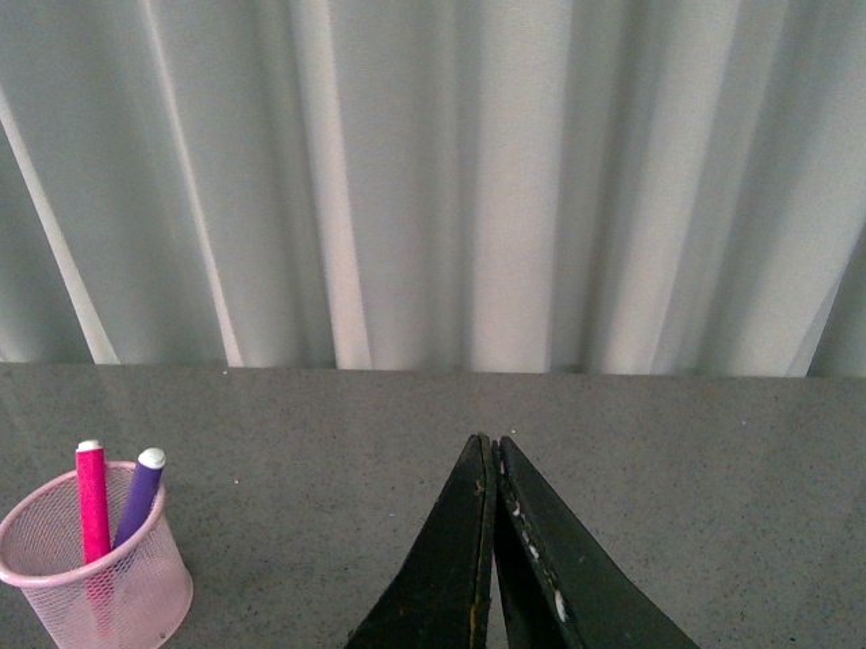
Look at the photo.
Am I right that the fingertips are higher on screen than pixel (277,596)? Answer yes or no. Yes.
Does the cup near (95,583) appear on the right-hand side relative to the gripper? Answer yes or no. no
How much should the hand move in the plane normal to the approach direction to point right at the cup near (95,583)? Shift 190mm left and 191mm down.
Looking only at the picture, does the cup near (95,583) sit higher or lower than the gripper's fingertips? The cup near (95,583) is lower in the picture.
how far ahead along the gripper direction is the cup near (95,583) 103mm ahead.
